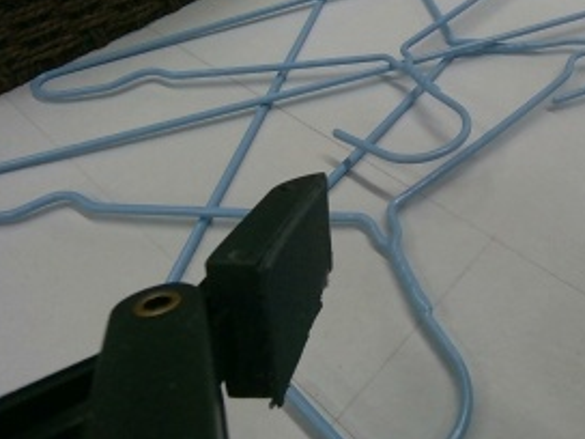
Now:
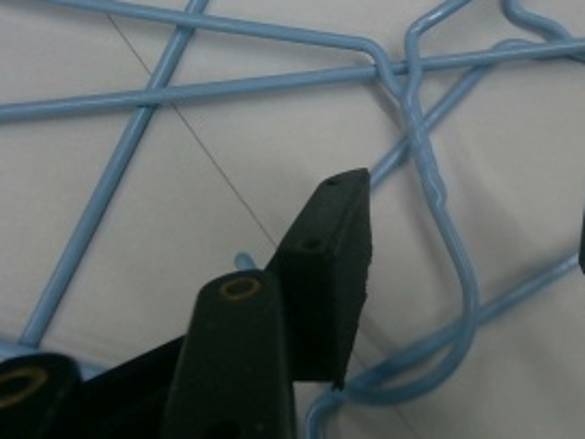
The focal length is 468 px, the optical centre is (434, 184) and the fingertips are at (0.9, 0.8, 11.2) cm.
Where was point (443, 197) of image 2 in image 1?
[441, 110]
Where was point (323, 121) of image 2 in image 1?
[364, 96]
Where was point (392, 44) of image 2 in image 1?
[395, 55]
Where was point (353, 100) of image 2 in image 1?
[378, 87]
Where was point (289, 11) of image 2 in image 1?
[337, 54]
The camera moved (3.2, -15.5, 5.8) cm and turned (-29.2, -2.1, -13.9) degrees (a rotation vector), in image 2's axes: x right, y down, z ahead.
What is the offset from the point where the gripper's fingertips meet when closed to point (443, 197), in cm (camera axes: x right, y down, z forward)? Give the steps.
Same point in image 1: (441, 110)
Lens distortion: small
Corrected for the turn = (441, 110) rotated by (29.2, 2.1, 13.9) degrees = (519, -174)
Shift in y = -174 - 197 = -371 px
Pixels from centre = -174 - 184 = -358 px
Depth = (focal length * move down - pixels from centre * move ahead) / shift = (468 * (-15.5) - (-358) * 5.8) / (-371) = (-7254 - (-2076.4)) / (-371) = -5177.6 / (-371) = 14.0 cm
Right of the camera = (x - centre x) * depth / focal length = (443 - 434) * 14.0 / 468 = 0.3 cm
Down from the camera = (y - centre y) * depth / focal length = (197 - 184) * 14.0 / 468 = 0.4 cm
From the fingertips = (right, down, depth) - fingertips = (0.3, 0.4, 14.0) - (0.9, 0.8, 11.2) = (-0.6, -0.4, 2.8) cm
Would the fingertips close on that exact spot? no
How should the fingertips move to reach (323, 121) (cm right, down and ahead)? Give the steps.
Same point in image 1: (364, 96)
Lens distortion: small
Corrected for the turn = (364, 96) rotated by (29.2, 2.1, 13.9) degrees = (429, -221)
Shift in y = -221 - 121 = -342 px
Pixels from centre = -221 - 184 = -405 px
Depth = (focal length * move down - pixels from centre * move ahead) / shift = (468 * (-15.5) - (-405) * 5.8) / (-342) = (-7254 - (-2349)) / (-342) = -4905 / (-342) = 14.3 cm
Right of the camera = (x - centre x) * depth / focal length = (323 - 434) * 14.3 / 468 = -3.4 cm
Down from the camera = (y - centre y) * depth / focal length = (121 - 184) * 14.3 / 468 = -1.9 cm
From the fingertips = (right, down, depth) - fingertips = (-3.4, -1.9, 14.3) - (0.9, 0.8, 11.2) = (-4.3, -2.7, 3.1) cm
Would the fingertips close on that exact spot? no
